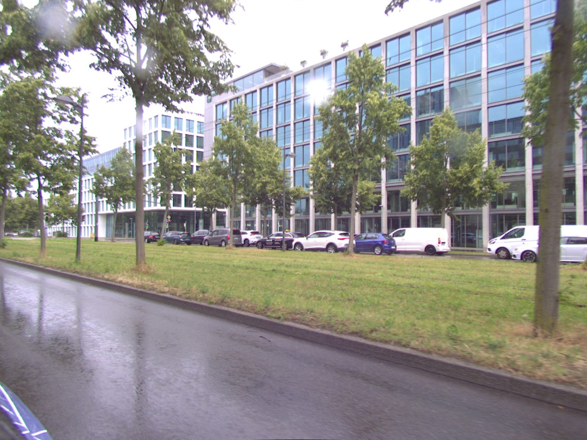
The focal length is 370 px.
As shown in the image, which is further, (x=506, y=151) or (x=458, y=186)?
(x=506, y=151)

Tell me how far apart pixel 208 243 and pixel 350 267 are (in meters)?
24.3

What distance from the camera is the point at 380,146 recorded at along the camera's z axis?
1902 cm

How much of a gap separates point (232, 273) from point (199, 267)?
258 cm

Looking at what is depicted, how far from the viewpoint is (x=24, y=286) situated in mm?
10107

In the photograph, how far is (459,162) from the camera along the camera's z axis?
90.5ft

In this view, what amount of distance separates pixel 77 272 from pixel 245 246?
25587 millimetres

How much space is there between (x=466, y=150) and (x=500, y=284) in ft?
66.4

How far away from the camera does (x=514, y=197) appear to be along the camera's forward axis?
145 feet

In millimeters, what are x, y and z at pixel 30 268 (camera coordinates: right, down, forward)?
(-10034, 1787, 14188)

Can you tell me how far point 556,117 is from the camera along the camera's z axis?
4.14 meters

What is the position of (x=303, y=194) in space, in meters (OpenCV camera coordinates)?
(1.25, -2.84, 41.88)

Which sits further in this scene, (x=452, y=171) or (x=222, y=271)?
(x=452, y=171)

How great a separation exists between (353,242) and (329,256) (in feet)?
6.99

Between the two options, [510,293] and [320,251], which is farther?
[320,251]

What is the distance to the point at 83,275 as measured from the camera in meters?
10.9

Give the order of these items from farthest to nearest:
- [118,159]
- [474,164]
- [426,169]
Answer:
[118,159]
[426,169]
[474,164]

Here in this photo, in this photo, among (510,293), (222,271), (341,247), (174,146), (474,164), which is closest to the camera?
(510,293)

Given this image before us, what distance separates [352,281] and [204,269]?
5.99 metres

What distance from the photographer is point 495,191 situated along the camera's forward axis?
87.0 ft

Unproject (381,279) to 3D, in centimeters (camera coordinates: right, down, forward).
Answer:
(250, 163, 1025)

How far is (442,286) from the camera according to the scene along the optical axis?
861 centimetres

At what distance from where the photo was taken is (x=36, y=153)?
16212 mm
